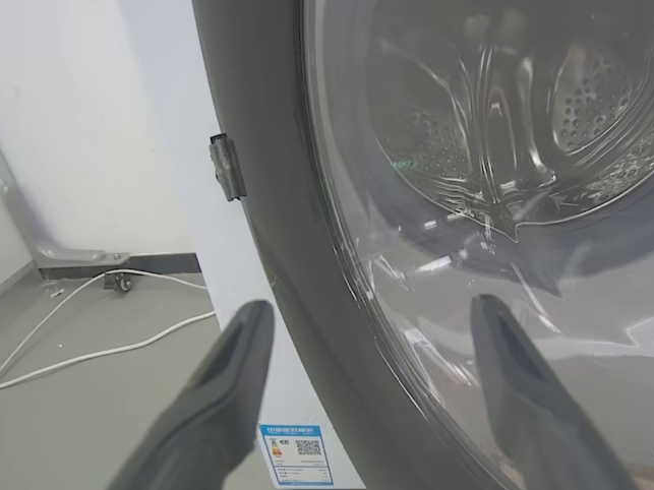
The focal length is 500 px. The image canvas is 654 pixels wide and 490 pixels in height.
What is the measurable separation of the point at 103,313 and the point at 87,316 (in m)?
0.033

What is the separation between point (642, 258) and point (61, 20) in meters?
1.029

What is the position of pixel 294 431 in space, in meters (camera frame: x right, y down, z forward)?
(-0.036, 0.205, 0.547)

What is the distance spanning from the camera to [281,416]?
53.7cm

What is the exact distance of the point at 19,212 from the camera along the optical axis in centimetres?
117.2

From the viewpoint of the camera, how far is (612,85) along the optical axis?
13.92 inches

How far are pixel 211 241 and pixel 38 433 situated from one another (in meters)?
0.604

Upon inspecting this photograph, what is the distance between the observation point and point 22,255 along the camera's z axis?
3.911ft

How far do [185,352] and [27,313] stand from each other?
451 mm

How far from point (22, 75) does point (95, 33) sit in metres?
0.186

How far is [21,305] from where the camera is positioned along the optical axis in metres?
1.203

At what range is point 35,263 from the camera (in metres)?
1.217

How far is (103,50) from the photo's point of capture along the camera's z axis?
98.9 cm

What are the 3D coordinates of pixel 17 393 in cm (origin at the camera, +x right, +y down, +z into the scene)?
(-53.8, 26.2, 92.3)

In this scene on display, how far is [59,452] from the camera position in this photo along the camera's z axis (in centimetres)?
77.9

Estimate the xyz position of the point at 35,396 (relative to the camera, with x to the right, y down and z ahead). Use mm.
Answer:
(-501, 264, 909)

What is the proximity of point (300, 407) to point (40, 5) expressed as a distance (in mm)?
884

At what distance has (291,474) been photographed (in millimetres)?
587
